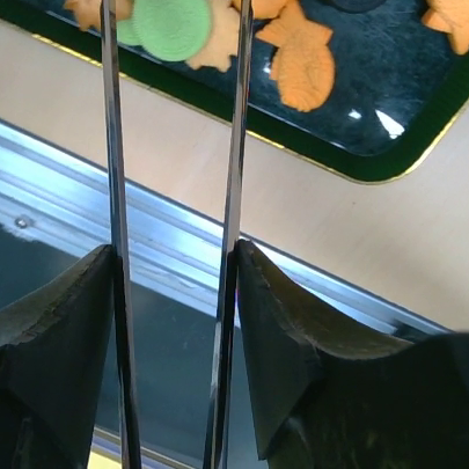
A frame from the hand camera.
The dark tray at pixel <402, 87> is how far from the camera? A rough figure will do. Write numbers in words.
twenty-seven centimetres
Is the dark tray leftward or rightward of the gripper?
right
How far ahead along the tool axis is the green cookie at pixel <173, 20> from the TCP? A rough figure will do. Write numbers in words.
fifteen centimetres
